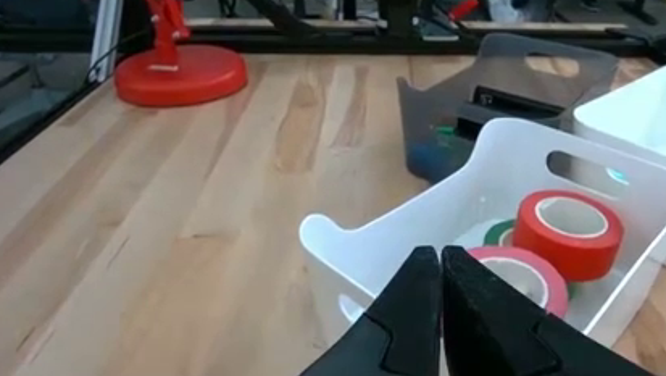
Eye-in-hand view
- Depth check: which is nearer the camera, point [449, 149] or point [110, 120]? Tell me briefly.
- The closer one is point [449, 149].
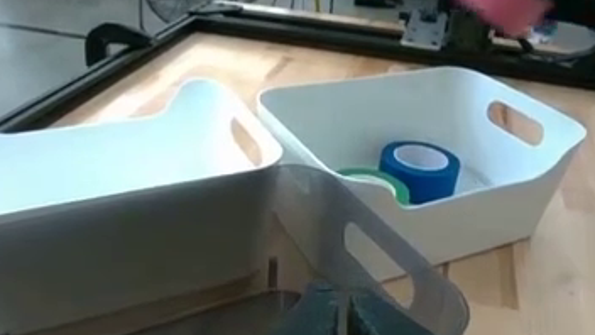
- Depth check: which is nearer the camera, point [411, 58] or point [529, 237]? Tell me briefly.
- The closer one is point [529, 237].
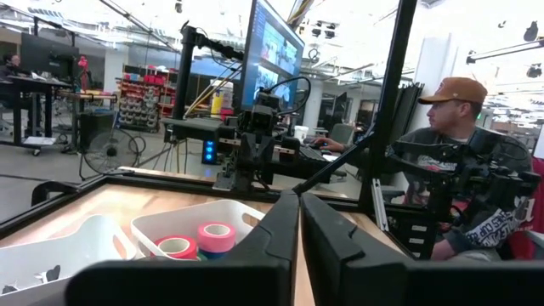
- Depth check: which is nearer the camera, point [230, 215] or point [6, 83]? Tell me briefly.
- The closer one is point [230, 215].
